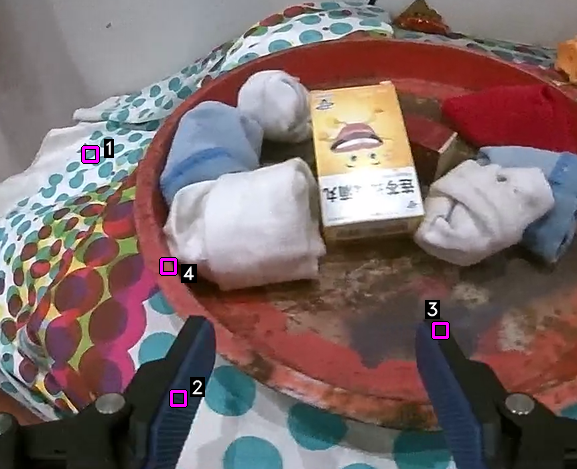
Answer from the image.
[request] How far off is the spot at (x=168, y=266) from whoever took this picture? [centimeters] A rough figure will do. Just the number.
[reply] 17
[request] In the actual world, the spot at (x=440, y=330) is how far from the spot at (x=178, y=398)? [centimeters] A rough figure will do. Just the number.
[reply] 7
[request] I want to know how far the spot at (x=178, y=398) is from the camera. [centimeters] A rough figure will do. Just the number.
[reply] 9
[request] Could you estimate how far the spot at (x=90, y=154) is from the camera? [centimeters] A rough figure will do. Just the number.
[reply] 56
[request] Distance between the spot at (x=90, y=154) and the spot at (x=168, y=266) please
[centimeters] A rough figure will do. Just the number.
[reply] 49
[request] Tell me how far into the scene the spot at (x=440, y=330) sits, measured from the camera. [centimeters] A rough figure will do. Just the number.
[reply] 10
